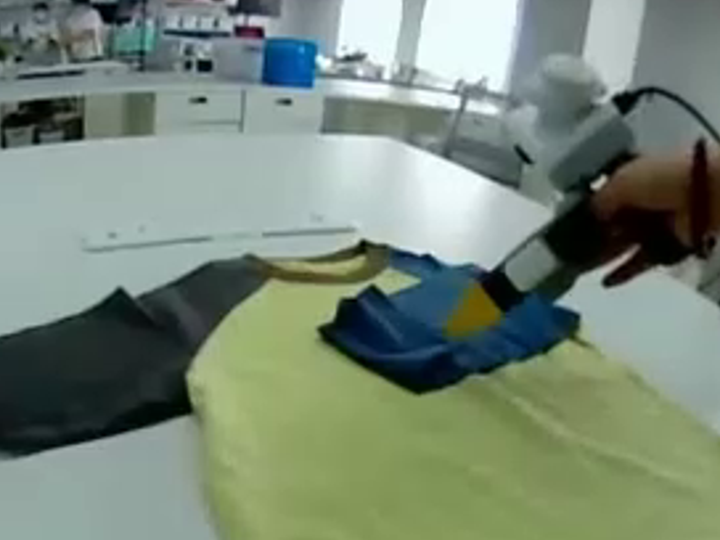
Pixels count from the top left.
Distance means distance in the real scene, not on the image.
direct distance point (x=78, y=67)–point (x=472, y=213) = 482 cm
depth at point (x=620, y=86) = 444 cm
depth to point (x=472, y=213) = 80 cm
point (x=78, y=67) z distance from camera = 439 cm
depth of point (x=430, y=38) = 627 cm
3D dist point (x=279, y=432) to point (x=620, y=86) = 511 cm
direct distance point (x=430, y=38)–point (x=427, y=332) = 657 cm
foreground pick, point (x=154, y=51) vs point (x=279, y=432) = point (x=279, y=432)
